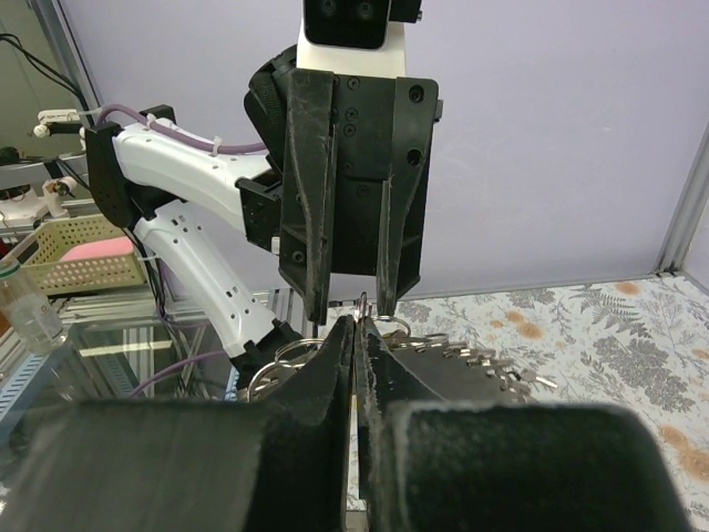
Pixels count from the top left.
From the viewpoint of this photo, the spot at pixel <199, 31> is 24.1 inches away.
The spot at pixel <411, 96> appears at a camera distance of 8.1 inches.
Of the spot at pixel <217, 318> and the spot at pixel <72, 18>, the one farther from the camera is the spot at pixel <72, 18>.
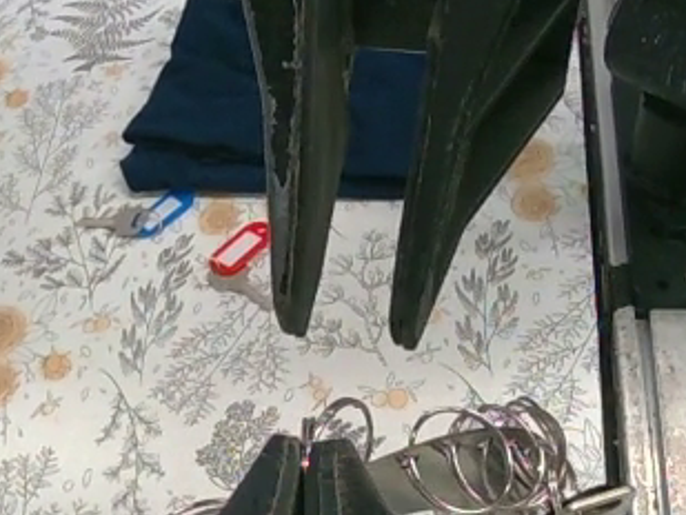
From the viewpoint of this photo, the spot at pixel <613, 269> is 19.8 inches away.
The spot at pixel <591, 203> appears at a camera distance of 21.6 inches.
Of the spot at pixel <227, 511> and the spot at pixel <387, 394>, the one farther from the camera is the spot at pixel <387, 394>.
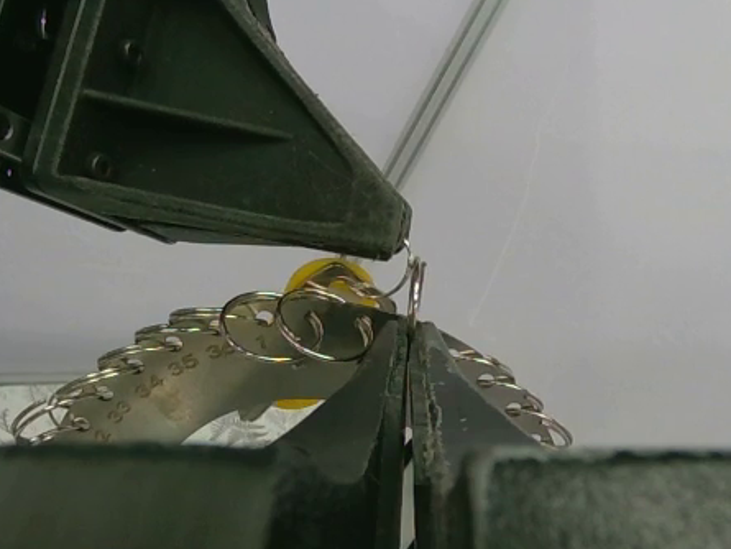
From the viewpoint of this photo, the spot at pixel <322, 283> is 5.9 inches away.
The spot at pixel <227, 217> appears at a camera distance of 5.8 inches.
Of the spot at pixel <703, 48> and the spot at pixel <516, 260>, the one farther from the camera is the spot at pixel <516, 260>.
